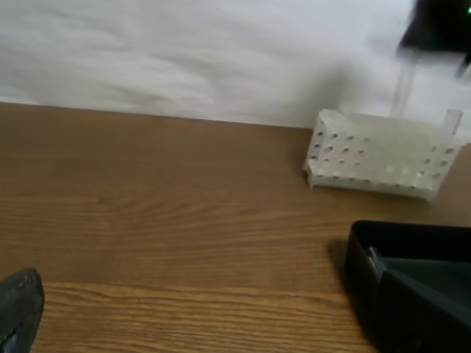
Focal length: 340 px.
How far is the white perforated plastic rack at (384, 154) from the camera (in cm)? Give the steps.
Actual size ~ 19.5 cm
Edges: (308, 154), (457, 154)
Apparent size = 457 - 308 = 149 px
Depth = focal length * actual size / apparent size = 340 * 19.5 / 149 = 44.5 cm
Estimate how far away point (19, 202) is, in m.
0.382
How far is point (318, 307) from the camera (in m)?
0.301
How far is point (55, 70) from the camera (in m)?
0.593
